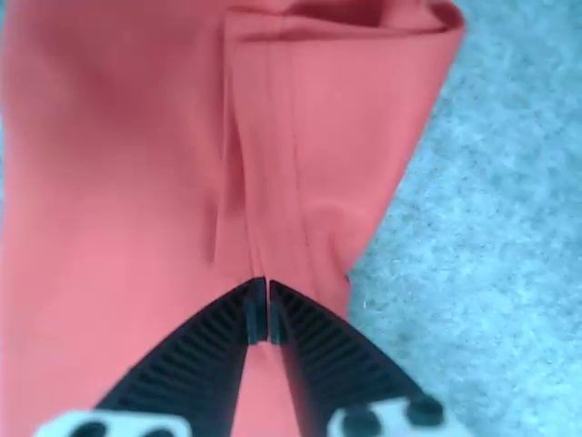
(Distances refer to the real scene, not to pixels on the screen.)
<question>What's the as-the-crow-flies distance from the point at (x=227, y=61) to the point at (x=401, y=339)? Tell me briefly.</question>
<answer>Close to 14.4 centimetres.</answer>
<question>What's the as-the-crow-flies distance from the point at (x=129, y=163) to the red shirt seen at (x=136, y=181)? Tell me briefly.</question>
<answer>Close to 0.7 centimetres.</answer>
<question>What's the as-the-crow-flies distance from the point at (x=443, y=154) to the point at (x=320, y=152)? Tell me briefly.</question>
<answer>Close to 5.0 centimetres.</answer>
